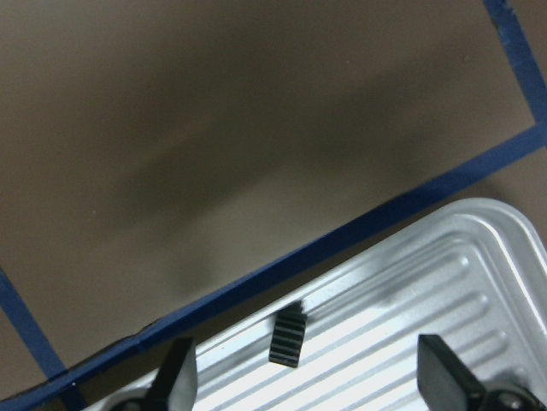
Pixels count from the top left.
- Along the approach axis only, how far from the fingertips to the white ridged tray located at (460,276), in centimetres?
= 1.4
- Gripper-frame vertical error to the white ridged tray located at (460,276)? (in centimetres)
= 2.6 up
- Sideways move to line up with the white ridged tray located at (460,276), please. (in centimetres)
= 6.8 right
